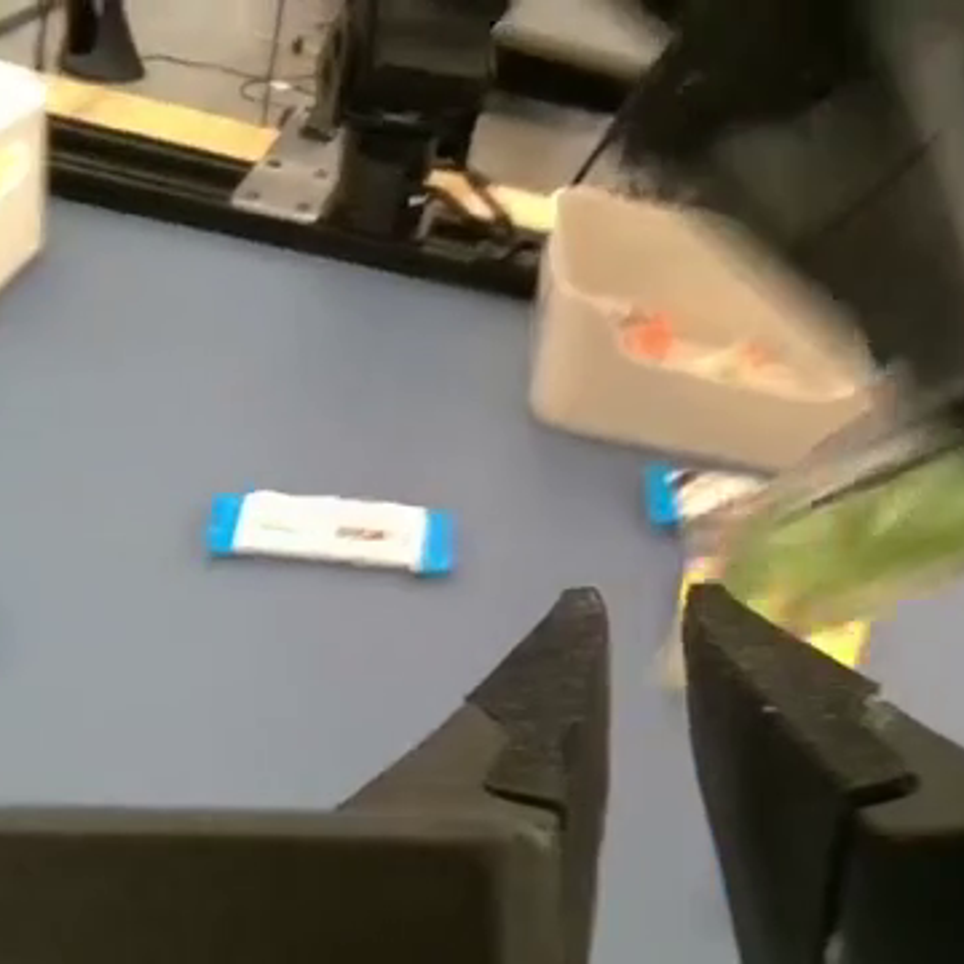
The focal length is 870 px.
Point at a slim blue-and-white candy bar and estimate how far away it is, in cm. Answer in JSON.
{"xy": [266, 523], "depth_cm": 34.3}
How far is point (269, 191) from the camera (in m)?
0.53
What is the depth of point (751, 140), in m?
0.14
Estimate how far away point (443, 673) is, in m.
0.32
